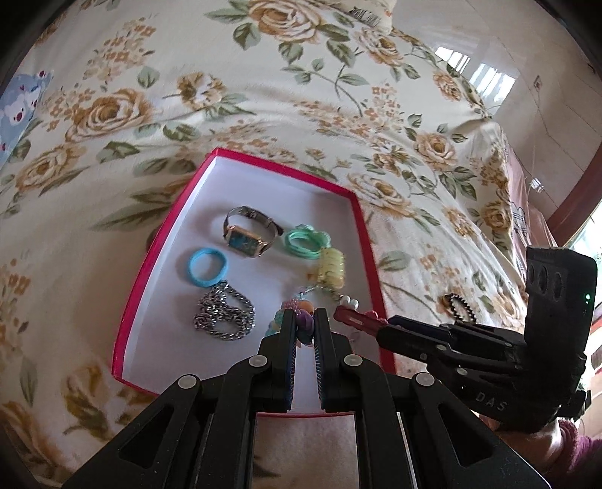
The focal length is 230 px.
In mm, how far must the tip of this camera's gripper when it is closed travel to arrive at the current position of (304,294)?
94

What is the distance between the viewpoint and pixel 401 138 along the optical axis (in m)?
0.564

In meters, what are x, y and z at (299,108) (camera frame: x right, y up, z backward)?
(-0.014, 0.336, -0.445)

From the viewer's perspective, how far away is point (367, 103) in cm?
48.2

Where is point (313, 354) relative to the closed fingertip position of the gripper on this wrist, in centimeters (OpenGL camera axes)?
(0.7, -4.8, -5.9)

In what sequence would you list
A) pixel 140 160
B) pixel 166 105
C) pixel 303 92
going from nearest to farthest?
pixel 140 160 < pixel 166 105 < pixel 303 92

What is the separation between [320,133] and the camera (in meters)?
0.456

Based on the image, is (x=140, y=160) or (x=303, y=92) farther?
(x=303, y=92)

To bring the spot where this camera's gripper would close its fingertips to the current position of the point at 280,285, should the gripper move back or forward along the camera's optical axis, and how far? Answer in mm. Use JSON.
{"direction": "forward", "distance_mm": 90}

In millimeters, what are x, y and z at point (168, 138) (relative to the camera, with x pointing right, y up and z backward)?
(-231, 200, -303)

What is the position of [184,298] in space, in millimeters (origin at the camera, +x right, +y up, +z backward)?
(-101, -34, -173)

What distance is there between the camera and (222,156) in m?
0.285

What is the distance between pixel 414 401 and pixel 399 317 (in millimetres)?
119

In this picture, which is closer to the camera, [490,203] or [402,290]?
[402,290]

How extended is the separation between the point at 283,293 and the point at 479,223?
0.733m

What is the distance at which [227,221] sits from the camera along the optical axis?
0.744 ft

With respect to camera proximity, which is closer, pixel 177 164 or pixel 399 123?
pixel 177 164

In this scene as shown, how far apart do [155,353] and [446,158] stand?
845 mm

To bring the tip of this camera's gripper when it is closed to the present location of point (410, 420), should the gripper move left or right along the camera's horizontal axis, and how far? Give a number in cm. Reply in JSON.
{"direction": "right", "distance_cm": 3.6}

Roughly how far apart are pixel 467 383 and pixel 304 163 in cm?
37.1

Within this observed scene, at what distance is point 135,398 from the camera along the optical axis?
11.1 cm

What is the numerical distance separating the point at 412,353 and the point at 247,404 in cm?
12.4

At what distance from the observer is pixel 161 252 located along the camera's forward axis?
0.584ft

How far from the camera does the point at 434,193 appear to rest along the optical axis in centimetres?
54.5

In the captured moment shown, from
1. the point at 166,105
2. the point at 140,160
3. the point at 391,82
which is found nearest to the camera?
the point at 140,160

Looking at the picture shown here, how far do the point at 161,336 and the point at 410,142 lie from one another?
0.721 meters

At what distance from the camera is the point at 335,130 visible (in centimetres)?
48.3
